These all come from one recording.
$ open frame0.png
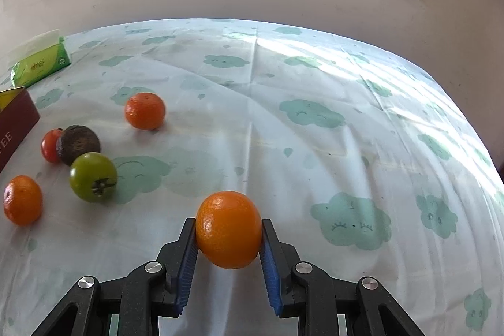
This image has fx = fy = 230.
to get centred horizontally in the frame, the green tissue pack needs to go right.
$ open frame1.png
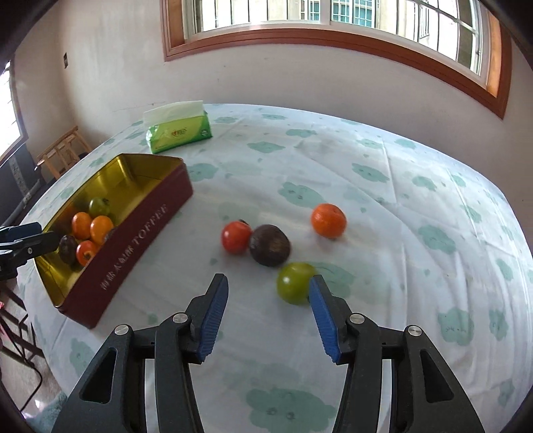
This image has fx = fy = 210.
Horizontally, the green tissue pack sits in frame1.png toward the left.
